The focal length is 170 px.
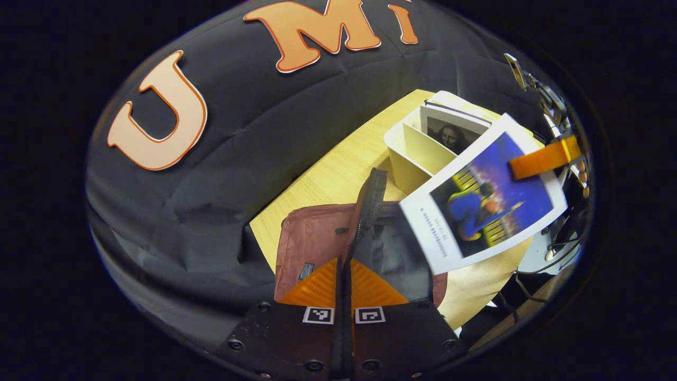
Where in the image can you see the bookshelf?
(412, 159)

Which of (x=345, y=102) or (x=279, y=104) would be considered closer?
(x=279, y=104)

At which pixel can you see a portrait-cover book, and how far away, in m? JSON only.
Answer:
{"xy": [452, 135], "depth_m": 0.290}

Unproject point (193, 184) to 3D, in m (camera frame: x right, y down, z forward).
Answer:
(-0.368, -0.026, 0.313)

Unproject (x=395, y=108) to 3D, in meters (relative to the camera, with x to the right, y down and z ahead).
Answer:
(0.278, -0.462, 0.689)

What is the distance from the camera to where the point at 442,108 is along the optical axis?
264 millimetres

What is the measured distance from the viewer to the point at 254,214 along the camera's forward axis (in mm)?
645

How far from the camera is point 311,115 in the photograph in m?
0.445

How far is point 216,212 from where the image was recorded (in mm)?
433

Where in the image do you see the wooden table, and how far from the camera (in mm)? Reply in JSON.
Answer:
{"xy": [338, 169], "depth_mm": 613}

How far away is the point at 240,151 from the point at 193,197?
20.0cm

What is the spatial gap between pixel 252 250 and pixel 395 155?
610 millimetres

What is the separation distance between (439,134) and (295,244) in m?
0.446

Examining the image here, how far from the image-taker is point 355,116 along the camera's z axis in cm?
59.8

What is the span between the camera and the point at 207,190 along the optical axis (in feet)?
1.181

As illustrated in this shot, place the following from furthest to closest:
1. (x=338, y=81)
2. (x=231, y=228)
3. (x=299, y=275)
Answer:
(x=231, y=228) > (x=338, y=81) > (x=299, y=275)

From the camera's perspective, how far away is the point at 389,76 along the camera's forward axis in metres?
0.506

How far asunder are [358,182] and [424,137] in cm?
28.1

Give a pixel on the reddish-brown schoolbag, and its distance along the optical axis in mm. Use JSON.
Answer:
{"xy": [312, 238], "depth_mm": 365}

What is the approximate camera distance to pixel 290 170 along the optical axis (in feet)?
1.875

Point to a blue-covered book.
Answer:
(486,206)
